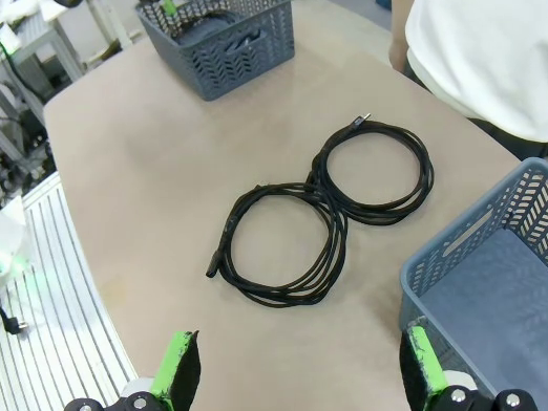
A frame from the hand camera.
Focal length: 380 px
- Which is further into the scene, the point at <129, 374> or the point at <32, 1>?
[1] the point at <32, 1>
[2] the point at <129, 374>
- 1
- Tell me which of the point at <234, 68> and the point at <325, 247> sits nearer to the lens.
[1] the point at <325, 247>
[2] the point at <234, 68>
- 1
- Farther one, the point at <29, 105> or the point at <380, 114>?
[1] the point at <380, 114>
[2] the point at <29, 105>
- 2
- Depth of the point at <123, 173> from the viewer?
[1] 60 centimetres
[2] 14 centimetres
[3] 30 centimetres
[4] 7 centimetres
- 1
- Estimate the real-world distance between the point at <325, 247> and the point at <32, 1>.
[1] 188 centimetres
[2] 357 centimetres
- 1
- What distance is there between the point at <123, 173> and the point at <129, 374>?
[1] 33 centimetres
[2] 9 centimetres
[3] 17 centimetres
- 1
